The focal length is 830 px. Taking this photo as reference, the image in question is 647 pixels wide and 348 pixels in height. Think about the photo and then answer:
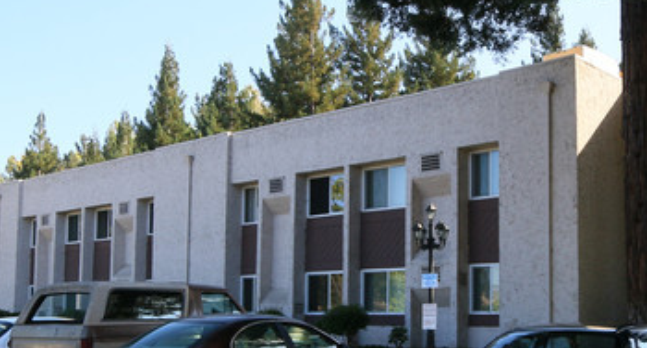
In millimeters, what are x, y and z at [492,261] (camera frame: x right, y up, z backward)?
(4491, -2328, -21802)

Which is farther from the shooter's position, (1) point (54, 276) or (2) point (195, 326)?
(1) point (54, 276)

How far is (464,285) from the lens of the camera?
22.2 meters

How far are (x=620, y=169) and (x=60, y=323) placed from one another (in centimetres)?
1503

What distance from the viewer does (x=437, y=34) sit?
17650 millimetres

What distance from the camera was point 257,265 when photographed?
27.4 m

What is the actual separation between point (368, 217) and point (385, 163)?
168 centimetres

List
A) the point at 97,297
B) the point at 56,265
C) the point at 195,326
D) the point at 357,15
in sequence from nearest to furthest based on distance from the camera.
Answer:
the point at 195,326 < the point at 97,297 < the point at 357,15 < the point at 56,265

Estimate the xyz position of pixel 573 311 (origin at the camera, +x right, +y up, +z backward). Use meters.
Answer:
(5.92, -3.25, -19.26)

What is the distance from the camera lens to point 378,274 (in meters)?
24.5

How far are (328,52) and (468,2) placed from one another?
103ft

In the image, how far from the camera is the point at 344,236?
24886mm

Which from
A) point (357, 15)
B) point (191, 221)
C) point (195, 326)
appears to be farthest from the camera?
point (191, 221)

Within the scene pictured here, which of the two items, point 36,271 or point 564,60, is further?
point 36,271

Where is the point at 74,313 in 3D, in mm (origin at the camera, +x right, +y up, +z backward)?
(-3616, -2042, -12324)

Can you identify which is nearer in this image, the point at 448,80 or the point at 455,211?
the point at 455,211

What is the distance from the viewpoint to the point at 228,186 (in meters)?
28.7

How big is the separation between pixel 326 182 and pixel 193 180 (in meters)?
6.06

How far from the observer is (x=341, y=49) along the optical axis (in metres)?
48.0

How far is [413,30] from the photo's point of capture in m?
17.7

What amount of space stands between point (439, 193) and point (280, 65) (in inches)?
1022

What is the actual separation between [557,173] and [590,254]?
2146mm

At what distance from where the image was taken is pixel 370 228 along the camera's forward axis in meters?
24.7
